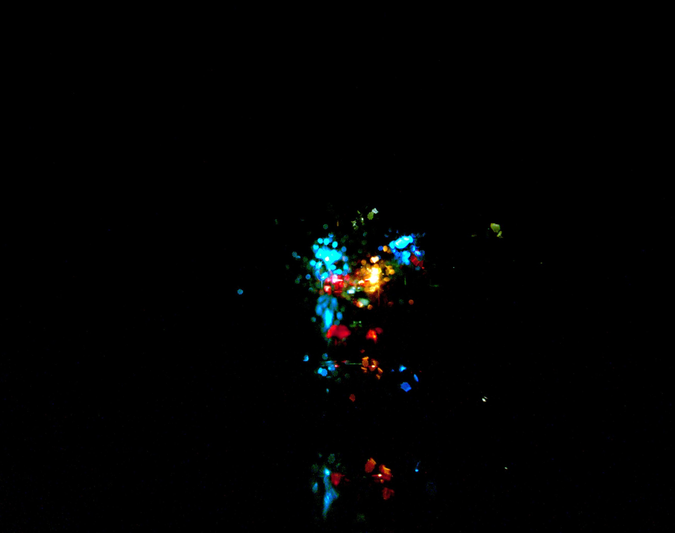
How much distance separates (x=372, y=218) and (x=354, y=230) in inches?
138

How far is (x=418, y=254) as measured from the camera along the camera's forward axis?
46.7 meters

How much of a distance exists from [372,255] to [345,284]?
3233 cm

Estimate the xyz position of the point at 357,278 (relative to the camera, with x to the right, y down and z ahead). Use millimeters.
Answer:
(574, 499, 9270)

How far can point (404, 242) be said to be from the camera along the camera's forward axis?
40240mm

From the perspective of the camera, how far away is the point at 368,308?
9.08m

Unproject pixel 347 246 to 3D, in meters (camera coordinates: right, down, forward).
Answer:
(0.84, -3.11, 41.85)

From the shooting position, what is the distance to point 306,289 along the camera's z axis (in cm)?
1783

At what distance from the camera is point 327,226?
139ft

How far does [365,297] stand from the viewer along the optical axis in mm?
9175

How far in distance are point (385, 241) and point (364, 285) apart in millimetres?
32328

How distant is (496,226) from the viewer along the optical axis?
6529mm

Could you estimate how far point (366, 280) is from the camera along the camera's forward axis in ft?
30.3

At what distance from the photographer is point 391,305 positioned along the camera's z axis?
9207mm

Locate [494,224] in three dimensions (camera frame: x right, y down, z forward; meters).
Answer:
(3.89, -1.02, 6.45)
